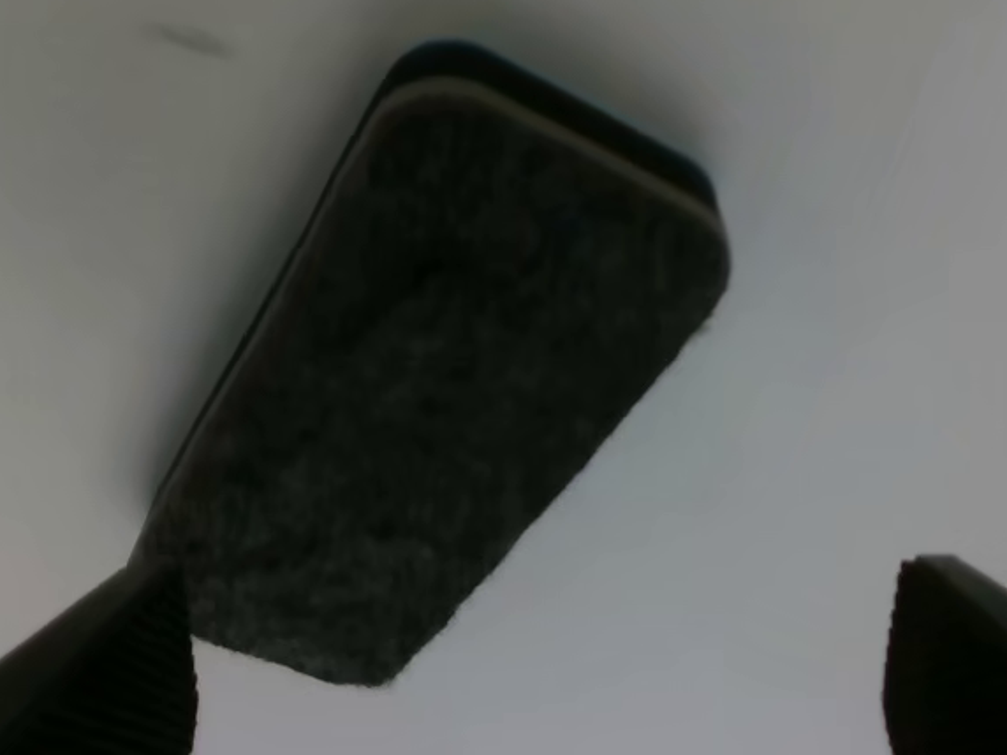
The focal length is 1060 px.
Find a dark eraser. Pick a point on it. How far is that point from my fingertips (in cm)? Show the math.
Where the fingertips would meet: pixel (537, 599), depth ≈ 12.4 cm
Dark eraser: pixel (504, 263), depth ≈ 14.3 cm
Ahead = object depth − fingertip depth = 14.3 − 12.4 = 1.9 cm
Right of the fingertips ≈ -0.4 cm
Down from the fingertips ≈ -4.0 cm
Straight-line distance = √(ahead² + right² + down²) = √(1.9² + (-0.4)² + (-4.0)²) = 4.4 cm
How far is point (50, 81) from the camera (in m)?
0.150
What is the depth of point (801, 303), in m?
0.163
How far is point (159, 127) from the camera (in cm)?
15.3
